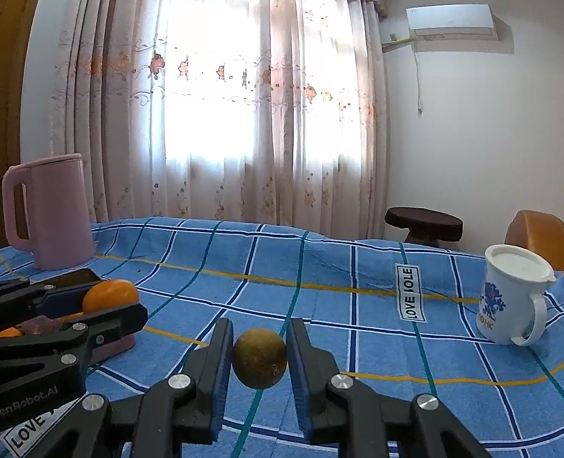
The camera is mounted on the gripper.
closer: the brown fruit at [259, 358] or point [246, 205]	brown fruit at [259, 358]
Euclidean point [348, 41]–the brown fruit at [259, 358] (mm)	2373
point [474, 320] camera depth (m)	0.303
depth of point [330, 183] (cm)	195.3
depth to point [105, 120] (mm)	930
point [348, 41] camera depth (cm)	184.9
